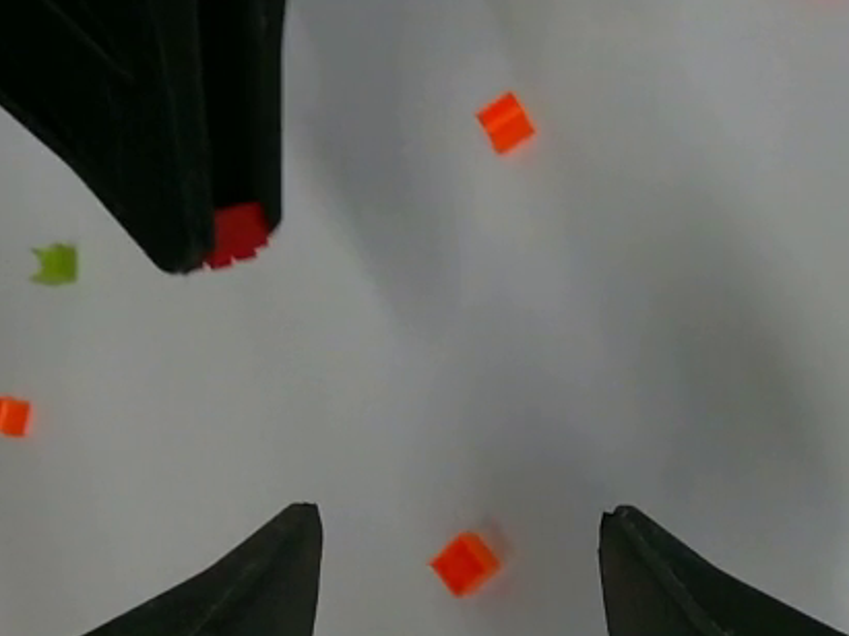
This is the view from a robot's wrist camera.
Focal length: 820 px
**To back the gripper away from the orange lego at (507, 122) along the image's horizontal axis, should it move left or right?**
Left

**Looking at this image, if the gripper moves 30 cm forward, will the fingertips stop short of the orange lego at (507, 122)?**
No

